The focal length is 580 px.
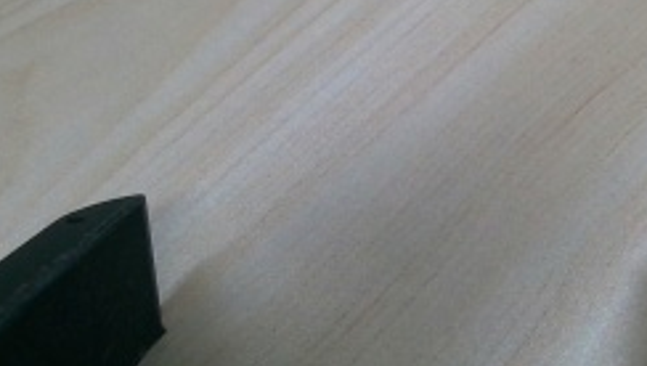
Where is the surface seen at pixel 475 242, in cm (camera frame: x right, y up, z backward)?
(2.8, -1.1, -10.3)

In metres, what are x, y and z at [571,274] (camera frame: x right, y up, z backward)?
(0.044, -0.016, -0.098)

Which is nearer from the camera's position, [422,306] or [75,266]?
[75,266]

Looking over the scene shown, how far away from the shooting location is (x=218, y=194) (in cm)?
11.2

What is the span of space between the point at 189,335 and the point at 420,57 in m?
0.072

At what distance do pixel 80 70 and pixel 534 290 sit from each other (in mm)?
103

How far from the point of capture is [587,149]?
109 millimetres

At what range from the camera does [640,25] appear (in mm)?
121

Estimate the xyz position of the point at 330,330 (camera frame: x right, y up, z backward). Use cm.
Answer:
(0.1, -2.5, -9.9)

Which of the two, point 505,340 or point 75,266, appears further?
point 505,340

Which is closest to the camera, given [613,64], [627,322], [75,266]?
[75,266]

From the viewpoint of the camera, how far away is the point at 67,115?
0.123 meters

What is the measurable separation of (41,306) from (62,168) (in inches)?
2.27

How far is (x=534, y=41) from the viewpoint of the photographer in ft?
0.399

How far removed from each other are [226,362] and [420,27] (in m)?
0.079

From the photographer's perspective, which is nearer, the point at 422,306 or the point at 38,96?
the point at 422,306

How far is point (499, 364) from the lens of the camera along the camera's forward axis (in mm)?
93

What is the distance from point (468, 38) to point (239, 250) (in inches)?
2.61

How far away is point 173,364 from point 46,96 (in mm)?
64

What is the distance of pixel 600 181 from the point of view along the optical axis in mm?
106

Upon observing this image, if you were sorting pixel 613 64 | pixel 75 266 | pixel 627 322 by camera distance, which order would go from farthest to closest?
1. pixel 613 64
2. pixel 627 322
3. pixel 75 266

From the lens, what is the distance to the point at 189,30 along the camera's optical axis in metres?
0.131

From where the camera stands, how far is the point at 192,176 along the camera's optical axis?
0.114 meters
